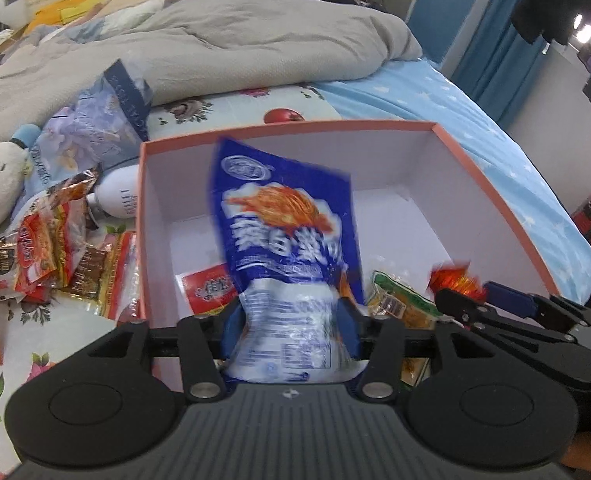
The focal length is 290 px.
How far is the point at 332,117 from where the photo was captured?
1.529ft

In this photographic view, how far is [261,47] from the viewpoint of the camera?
1.587ft

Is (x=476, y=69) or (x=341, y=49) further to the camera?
(x=476, y=69)

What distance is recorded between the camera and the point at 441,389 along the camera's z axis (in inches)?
2.20

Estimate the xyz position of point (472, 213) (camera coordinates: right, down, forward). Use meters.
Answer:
(0.210, -0.031, 0.301)

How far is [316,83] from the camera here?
529mm

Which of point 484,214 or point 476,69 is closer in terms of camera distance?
point 484,214

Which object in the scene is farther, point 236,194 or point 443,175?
point 443,175

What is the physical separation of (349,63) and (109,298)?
0.596m

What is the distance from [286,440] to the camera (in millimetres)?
46

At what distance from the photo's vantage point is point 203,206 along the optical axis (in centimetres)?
31.7

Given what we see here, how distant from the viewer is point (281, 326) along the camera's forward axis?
14.1 cm

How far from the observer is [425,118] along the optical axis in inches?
20.74

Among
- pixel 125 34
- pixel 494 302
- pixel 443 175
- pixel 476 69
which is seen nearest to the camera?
pixel 494 302

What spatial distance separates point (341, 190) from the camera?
0.215 metres

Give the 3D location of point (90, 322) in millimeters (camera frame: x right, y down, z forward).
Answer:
(-210, 86, 238)

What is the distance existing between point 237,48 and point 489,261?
571 mm

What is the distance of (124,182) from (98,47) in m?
0.478

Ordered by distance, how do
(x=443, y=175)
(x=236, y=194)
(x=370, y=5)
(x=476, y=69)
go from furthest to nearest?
(x=476, y=69) → (x=370, y=5) → (x=443, y=175) → (x=236, y=194)

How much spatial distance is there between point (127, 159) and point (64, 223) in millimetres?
116

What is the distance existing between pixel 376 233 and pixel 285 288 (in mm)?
229

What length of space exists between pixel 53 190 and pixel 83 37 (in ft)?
2.046

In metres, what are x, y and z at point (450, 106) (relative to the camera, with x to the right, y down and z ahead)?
(0.404, -0.343, 0.623)
